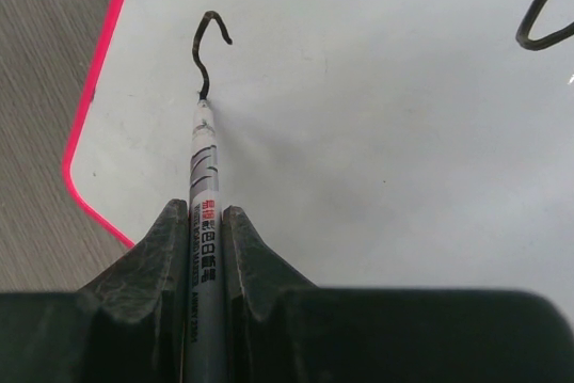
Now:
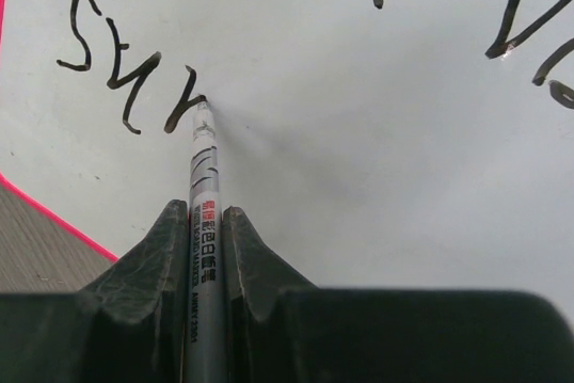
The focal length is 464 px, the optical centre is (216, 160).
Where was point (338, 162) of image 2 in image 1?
[489, 232]
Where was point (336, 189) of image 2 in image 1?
[479, 259]
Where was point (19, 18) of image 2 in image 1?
[132, 37]
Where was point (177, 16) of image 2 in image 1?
[324, 55]
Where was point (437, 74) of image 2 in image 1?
out of view
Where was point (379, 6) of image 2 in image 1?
out of view
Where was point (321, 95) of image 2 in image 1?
[486, 158]
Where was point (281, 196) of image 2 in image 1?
[407, 258]
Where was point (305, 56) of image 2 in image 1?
[476, 114]
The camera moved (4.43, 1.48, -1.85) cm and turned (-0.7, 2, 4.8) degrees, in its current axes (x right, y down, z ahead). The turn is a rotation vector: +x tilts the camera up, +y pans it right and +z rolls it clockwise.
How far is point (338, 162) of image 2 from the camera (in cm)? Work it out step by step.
Match in image 1: (489, 232)
Lens distortion: small
With the camera's turn undone = (489, 232) rotated by (0.7, -2, -4.8) degrees = (472, 203)
Parallax in x = 472 - 338 = 134 px
Pixels from centre = 472 - 216 = 256 px
Depth = (focal length · move right - pixels from centre · move ahead) / parallax = (464 · 4.43 - 256 · (-1.85)) / 134 = (2055.52 - (-473.6)) / 134 = 2529.12 / 134 = 18.9 cm
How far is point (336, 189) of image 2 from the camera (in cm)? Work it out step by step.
Match in image 1: (479, 259)
Lens distortion: small
With the camera's turn undone = (479, 259) rotated by (0.7, -2, -4.8) degrees = (464, 230)
Parallax in x = 464 - 336 = 128 px
Pixels from centre = 464 - 216 = 248 px
Depth = (focal length · move right - pixels from centre · move ahead) / parallax = (464 · 4.43 - 248 · (-1.85)) / 128 = (2055.52 - (-458.8)) / 128 = 2514.32 / 128 = 19.6 cm
